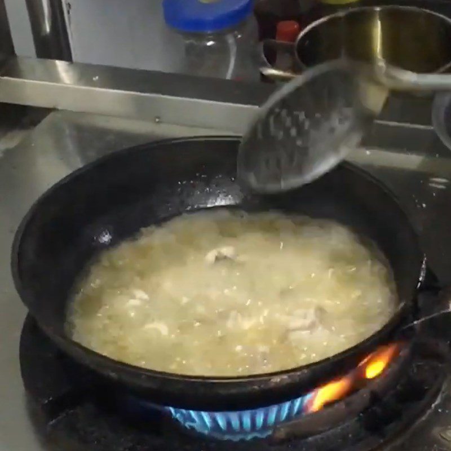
Depth reading at the metal slotted spatula at [308, 127] in inches? Return JSON. -> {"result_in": 32.9}
Checking: how far is the black frying pan at [167, 197] from my camera right now in inches? Return JSON. -> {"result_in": 37.6}
Depth estimate for the spot at [360, 316], please. Answer in inches. Return JSON. -> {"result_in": 32.7}
The spot at [399, 159] is how far from the camera in inches? Return JSON. -> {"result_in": 37.9}
